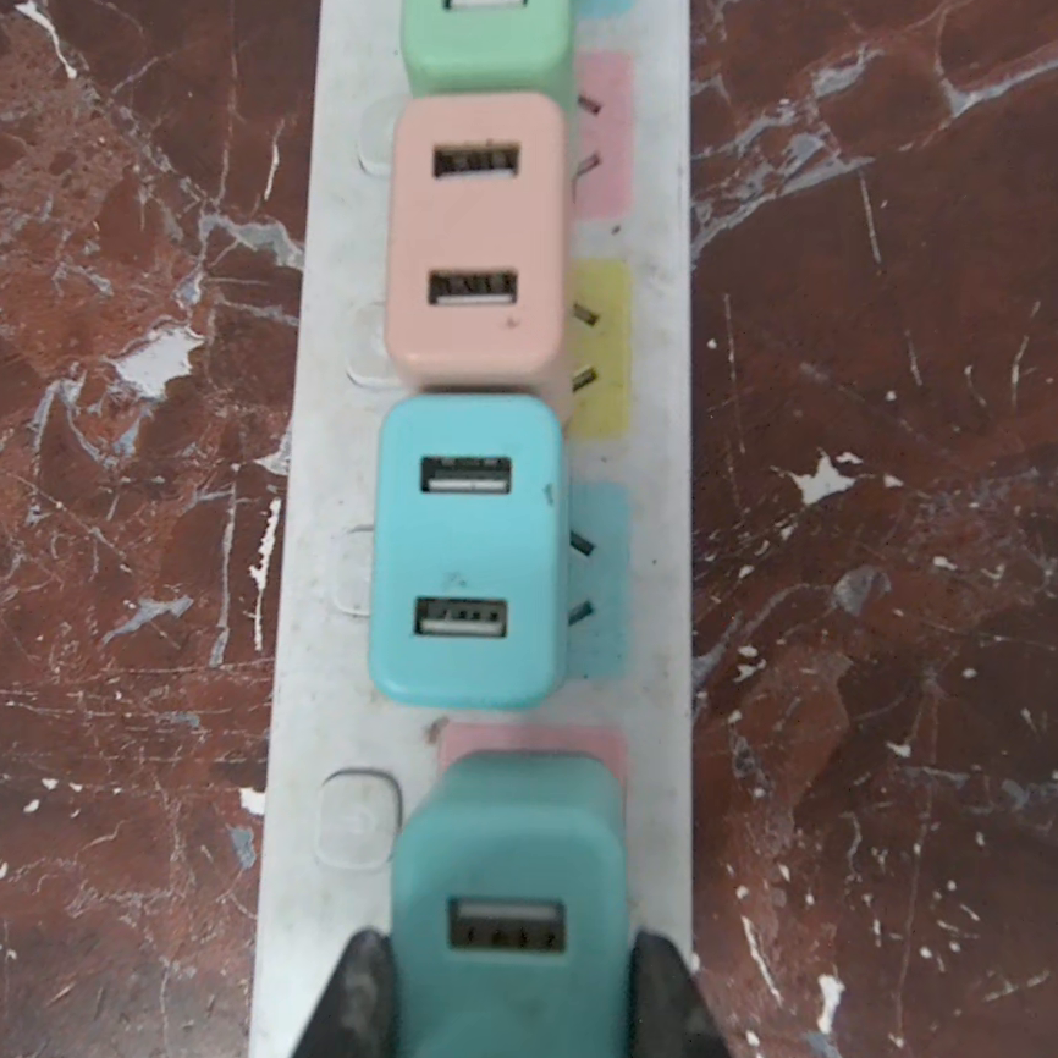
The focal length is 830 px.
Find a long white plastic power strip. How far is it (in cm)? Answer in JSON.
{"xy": [347, 742], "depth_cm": 15.4}
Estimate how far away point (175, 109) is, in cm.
21.1
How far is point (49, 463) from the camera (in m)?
0.200
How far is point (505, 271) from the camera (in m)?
0.117
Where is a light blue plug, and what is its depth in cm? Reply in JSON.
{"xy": [469, 467], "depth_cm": 11.7}
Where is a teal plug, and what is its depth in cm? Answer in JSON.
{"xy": [510, 858], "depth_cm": 8.5}
